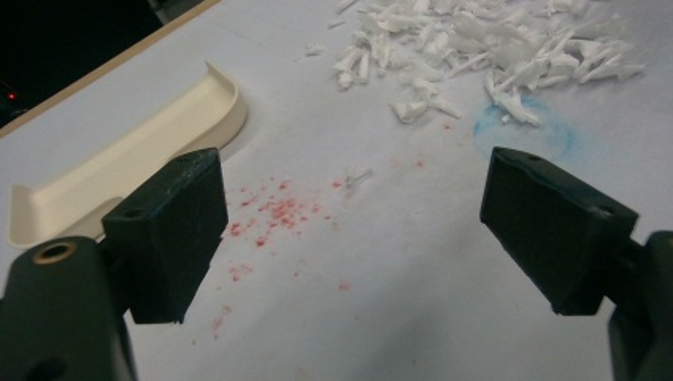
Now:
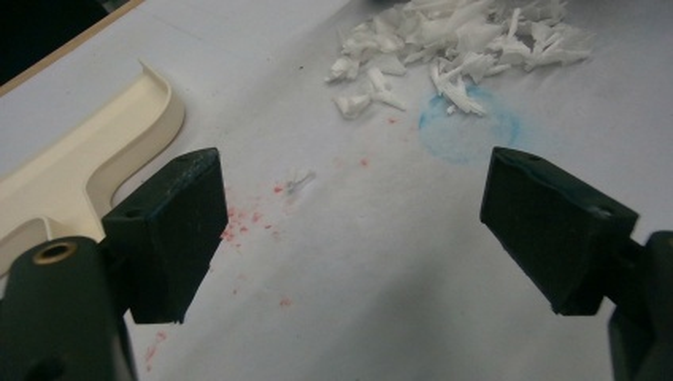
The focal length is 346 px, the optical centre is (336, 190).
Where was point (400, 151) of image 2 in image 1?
[455, 155]
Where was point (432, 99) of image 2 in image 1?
[487, 108]
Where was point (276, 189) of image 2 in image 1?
[335, 184]
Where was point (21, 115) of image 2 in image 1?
[96, 107]
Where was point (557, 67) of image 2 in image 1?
[613, 82]
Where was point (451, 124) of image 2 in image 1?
[506, 132]
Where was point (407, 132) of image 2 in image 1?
[462, 138]
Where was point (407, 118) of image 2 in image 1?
[462, 125]
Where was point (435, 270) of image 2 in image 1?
[490, 265]
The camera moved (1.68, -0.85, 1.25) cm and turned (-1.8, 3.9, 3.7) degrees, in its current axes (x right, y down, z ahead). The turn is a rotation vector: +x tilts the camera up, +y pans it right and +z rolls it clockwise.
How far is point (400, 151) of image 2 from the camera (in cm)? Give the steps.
Match in image 1: (455, 155)
Lens distortion: small
Corrected for the turn = (455, 155) rotated by (1.8, -3.9, -3.7) degrees = (427, 138)
Parallax in x = 427 - 400 = 27 px
Pixels from centre = 427 - 336 = 91 px
Depth = (focal length * move right - pixels from centre * move ahead) / parallax = (346 * 1.68 - 91 * 1.25) / 27 = (581.28 - 113.75) / 27 = 467.53 / 27 = 17.3 cm
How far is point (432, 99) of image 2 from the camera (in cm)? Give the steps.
Match in image 1: (487, 108)
Lens distortion: small
Corrected for the turn = (487, 108) rotated by (1.8, -3.9, -3.7) degrees = (455, 90)
Parallax in x = 455 - 432 = 23 px
Pixels from centre = 455 - 336 = 119 px
Depth = (focal length * move right - pixels from centre * move ahead) / parallax = (346 * 1.68 - 119 * 1.25) / 23 = (581.28 - 148.75) / 23 = 432.53 / 23 = 18.8 cm
